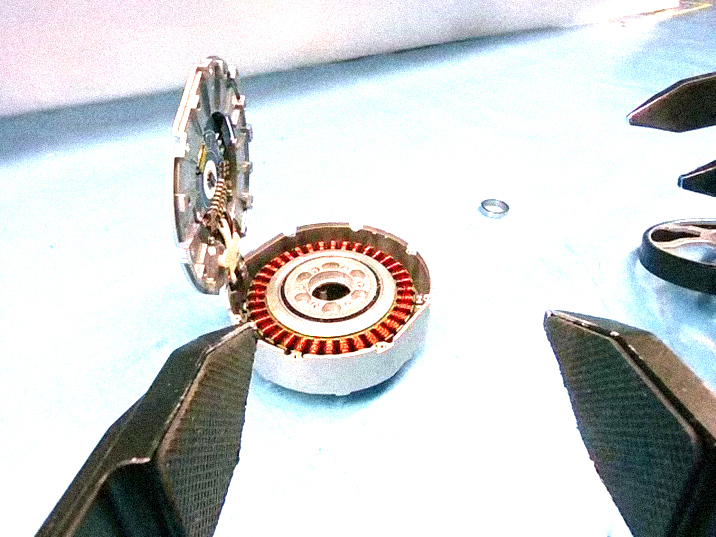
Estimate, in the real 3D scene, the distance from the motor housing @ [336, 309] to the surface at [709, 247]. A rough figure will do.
216 millimeters.

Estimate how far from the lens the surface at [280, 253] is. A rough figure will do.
230 millimeters.

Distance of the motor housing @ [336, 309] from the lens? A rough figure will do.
200 millimeters.

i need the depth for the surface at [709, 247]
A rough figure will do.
247 millimeters.

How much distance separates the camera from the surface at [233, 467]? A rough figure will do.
86 millimeters.

